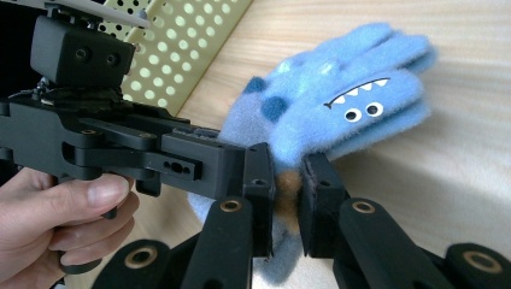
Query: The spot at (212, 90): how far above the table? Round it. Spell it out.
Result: Zero centimetres
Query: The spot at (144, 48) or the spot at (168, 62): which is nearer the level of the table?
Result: The spot at (168, 62)
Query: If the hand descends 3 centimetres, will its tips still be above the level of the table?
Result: Yes
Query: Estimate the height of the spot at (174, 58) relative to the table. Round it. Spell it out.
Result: Four centimetres
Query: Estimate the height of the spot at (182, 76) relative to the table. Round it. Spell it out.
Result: Two centimetres
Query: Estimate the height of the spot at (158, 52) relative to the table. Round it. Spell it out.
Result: Five centimetres
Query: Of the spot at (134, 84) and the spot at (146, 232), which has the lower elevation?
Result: The spot at (146, 232)
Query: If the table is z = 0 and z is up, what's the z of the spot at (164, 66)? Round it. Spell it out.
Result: Four centimetres
